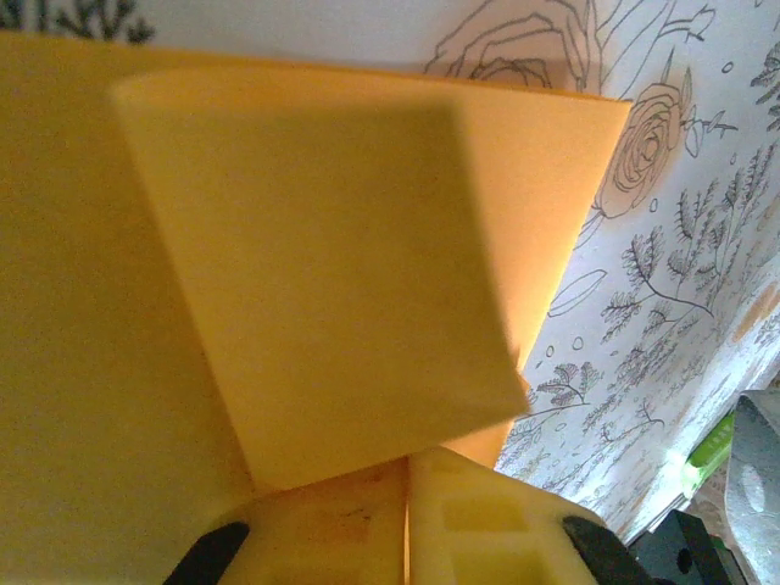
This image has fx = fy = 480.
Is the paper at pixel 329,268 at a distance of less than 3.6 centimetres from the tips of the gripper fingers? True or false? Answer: false
